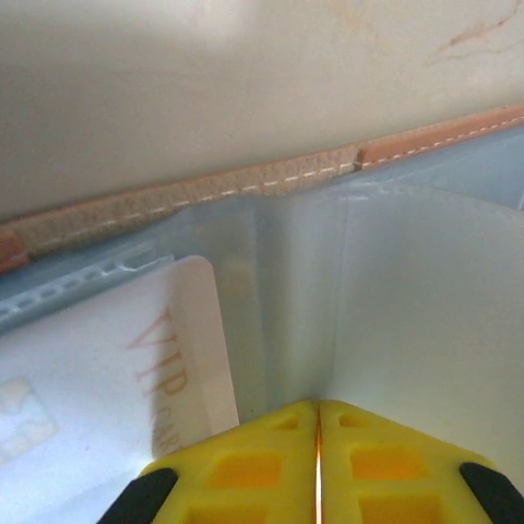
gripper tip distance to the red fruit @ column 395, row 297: no red fruit in view
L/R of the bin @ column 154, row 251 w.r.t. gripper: no bin in this image
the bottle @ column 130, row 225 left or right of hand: no bottle in this image
